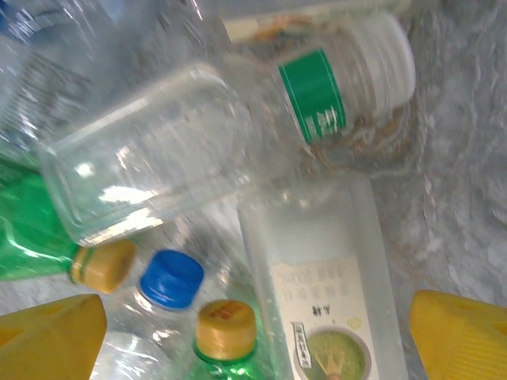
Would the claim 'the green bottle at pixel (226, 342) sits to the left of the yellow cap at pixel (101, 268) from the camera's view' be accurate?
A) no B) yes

A) no

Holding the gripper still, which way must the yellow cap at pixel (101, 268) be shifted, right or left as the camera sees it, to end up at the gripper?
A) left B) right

B) right

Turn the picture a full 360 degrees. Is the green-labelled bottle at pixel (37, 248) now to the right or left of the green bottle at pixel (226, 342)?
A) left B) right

A) left

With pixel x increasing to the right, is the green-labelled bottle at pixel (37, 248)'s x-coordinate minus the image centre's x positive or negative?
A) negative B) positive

A) negative

